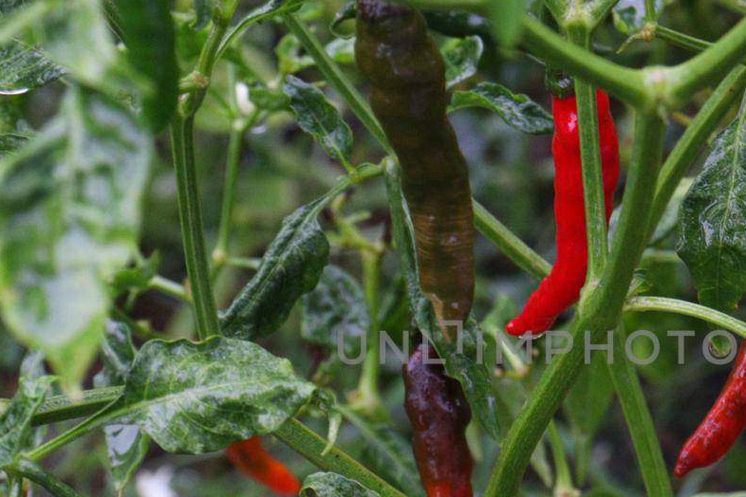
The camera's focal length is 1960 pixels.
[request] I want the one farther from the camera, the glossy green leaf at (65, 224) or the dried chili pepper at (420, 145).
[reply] the dried chili pepper
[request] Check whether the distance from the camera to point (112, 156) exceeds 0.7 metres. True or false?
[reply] false
